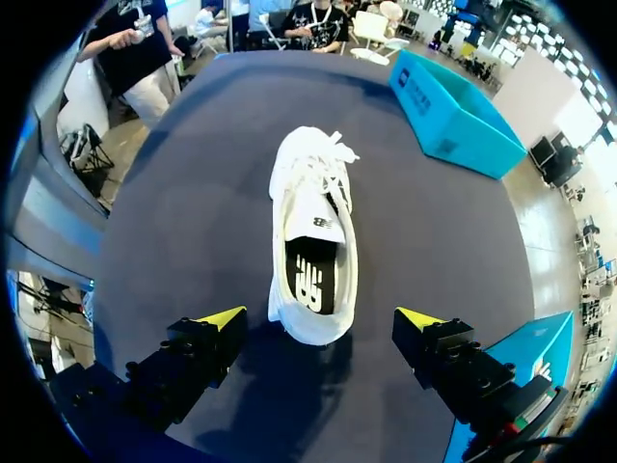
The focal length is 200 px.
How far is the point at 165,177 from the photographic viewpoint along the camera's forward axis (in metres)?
0.27

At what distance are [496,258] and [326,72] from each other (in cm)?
66.8

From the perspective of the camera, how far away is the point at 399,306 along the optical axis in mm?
251

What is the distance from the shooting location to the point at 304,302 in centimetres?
20.0

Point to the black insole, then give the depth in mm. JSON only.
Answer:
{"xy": [311, 274], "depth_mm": 215}

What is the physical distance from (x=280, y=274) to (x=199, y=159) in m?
0.28

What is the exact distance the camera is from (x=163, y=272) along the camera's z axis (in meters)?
0.22

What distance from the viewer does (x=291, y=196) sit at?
0.621 feet

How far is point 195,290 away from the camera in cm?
21.9

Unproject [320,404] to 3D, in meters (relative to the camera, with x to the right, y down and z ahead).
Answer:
(-0.002, 0.209, 0.190)

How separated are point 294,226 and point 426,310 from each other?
0.22 metres

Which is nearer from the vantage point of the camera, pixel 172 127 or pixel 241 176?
pixel 241 176

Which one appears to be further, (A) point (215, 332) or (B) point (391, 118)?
(B) point (391, 118)

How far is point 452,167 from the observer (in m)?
0.38

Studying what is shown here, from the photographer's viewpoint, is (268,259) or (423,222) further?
(423,222)

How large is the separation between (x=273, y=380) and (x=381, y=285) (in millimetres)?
187

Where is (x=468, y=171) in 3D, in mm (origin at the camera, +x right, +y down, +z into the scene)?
(360, -163, 387)

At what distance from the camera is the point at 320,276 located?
0.22 meters
